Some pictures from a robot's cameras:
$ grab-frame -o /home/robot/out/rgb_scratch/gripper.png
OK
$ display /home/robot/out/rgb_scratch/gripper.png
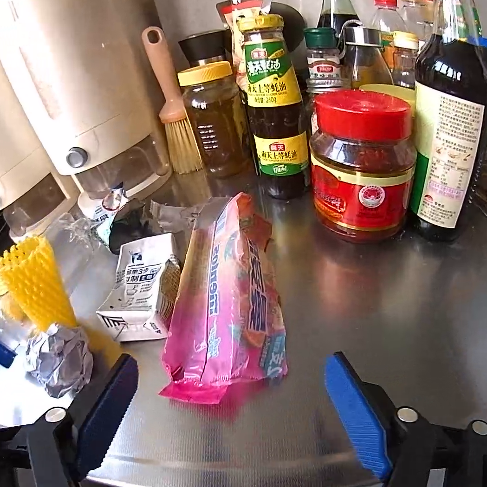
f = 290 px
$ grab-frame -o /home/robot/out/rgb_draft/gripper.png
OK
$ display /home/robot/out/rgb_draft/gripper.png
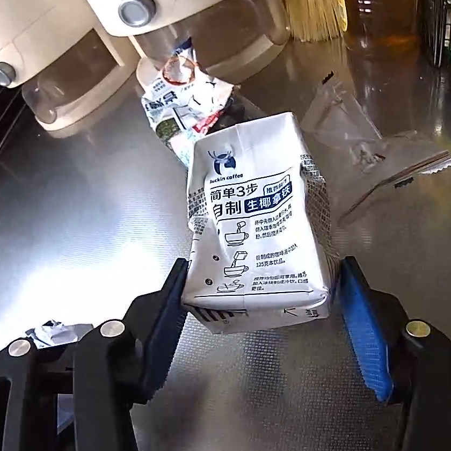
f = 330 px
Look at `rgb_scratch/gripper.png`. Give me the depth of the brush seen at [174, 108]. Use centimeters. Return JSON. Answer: {"result_cm": 30.4}
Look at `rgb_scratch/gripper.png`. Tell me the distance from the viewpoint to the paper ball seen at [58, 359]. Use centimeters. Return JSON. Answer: {"result_cm": 15.8}
